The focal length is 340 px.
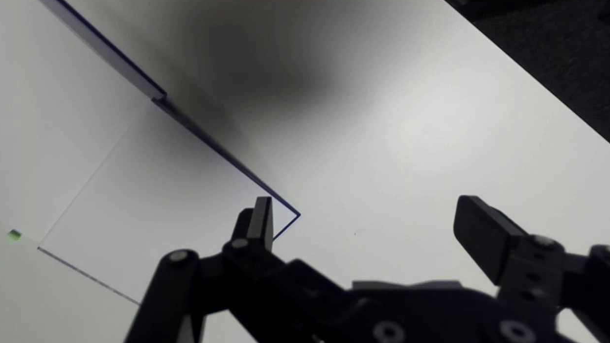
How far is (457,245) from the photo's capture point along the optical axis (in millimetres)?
402

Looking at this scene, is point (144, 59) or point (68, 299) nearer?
point (144, 59)

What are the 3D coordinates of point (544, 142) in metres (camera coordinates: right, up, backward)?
(0.254, 0.031, -0.361)

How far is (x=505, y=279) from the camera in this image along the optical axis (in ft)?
0.305

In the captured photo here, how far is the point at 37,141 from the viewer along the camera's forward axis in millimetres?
350

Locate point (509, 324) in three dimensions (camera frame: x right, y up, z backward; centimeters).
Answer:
(4.3, -3.2, -7.2)

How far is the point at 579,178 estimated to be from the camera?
0.371 m

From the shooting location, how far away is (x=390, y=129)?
0.365 m

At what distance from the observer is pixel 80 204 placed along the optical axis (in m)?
0.398

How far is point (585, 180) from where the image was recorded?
371 mm

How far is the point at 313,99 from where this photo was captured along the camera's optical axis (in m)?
0.359

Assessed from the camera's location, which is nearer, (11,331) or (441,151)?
(441,151)

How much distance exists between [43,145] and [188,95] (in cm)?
16.2

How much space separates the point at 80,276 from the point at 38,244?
0.064 metres

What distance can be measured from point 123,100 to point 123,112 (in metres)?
0.014

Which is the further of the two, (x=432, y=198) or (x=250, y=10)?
(x=432, y=198)

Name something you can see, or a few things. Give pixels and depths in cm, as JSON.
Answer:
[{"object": "book", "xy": [136, 190], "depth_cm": 39.2}]

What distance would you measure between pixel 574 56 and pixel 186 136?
123.9cm
